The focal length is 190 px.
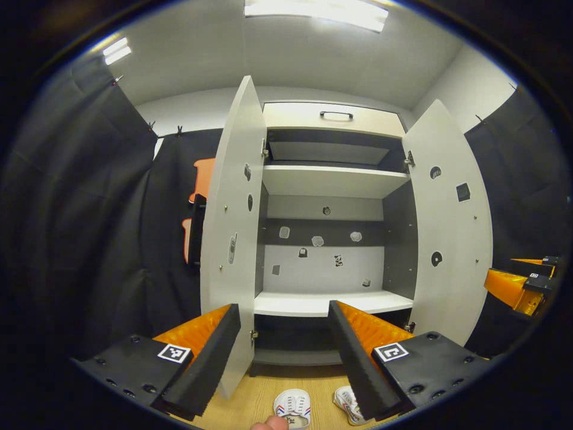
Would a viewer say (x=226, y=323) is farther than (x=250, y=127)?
No

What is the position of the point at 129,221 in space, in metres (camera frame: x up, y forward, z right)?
(-0.032, 0.653, -0.716)

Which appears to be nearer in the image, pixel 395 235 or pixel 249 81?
pixel 249 81

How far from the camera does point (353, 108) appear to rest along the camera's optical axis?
54.6 cm

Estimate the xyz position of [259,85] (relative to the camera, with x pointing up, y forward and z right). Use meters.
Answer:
(1.717, 1.720, -0.307)

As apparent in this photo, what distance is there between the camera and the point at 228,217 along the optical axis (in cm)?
28.4

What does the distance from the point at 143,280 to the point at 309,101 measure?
110.6cm

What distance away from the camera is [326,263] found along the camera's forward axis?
2.380 ft

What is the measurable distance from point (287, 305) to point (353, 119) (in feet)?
2.293

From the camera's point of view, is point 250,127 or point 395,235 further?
point 395,235

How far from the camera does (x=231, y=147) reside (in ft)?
0.919

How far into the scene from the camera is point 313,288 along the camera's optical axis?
71.0 cm

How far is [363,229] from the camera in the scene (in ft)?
2.422

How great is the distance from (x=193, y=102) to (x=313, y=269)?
1.960m

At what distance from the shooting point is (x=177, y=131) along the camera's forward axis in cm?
99.2

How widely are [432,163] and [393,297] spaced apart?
49.5 cm

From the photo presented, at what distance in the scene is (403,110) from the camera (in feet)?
5.768

